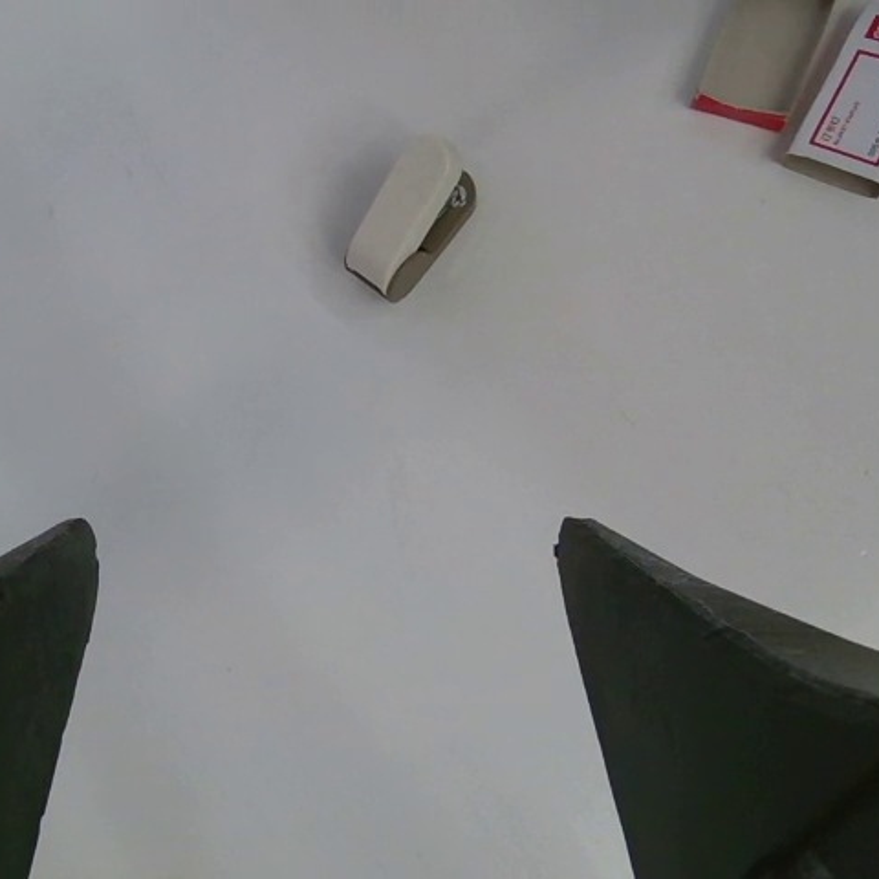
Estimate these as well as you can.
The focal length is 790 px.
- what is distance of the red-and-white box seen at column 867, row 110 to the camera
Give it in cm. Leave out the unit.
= 30.4
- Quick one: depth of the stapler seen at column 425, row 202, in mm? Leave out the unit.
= 316
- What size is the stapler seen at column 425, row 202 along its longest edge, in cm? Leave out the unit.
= 6.2
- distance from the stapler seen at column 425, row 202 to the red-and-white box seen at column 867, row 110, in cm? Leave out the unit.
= 17.4
